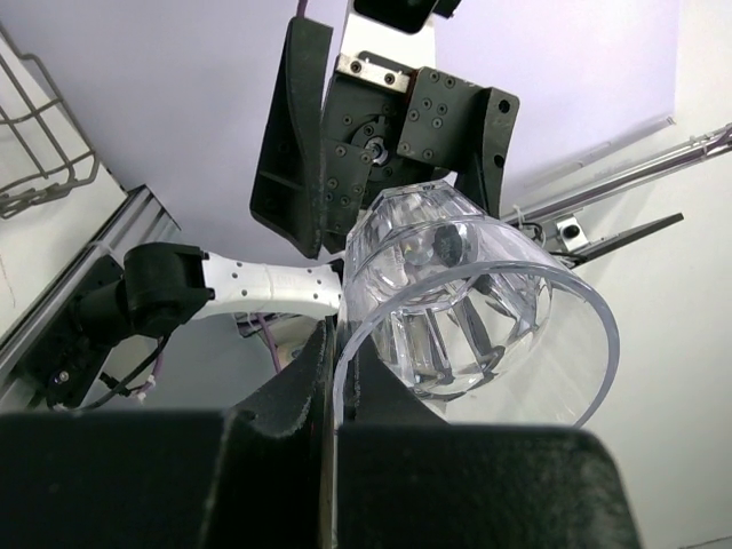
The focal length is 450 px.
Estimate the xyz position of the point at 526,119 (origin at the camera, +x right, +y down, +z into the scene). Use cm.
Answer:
(26.6, -25.9, 72.9)

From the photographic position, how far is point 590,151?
2.549 ft

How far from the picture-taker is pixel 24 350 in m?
0.415

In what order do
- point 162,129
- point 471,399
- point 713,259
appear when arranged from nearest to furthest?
point 471,399
point 162,129
point 713,259

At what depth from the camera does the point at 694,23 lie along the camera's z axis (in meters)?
0.673

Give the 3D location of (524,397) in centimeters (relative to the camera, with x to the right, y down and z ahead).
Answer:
(5.7, 4.3, 16.0)

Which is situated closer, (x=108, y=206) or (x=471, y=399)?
(x=471, y=399)

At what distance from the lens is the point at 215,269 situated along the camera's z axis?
48.0 cm

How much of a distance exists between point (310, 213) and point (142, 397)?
18.04 inches

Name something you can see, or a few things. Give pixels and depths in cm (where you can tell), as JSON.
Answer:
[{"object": "rack", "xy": [46, 149], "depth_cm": 53.7}, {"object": "cup", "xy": [479, 308]}]

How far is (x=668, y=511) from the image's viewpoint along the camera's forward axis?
156.3cm

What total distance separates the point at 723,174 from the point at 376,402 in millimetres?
1015

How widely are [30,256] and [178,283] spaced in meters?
0.168

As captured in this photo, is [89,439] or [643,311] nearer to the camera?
[89,439]

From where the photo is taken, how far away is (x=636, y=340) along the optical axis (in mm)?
1056

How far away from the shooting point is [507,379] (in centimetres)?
16.5

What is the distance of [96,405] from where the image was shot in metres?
0.464

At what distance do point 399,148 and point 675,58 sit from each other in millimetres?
713
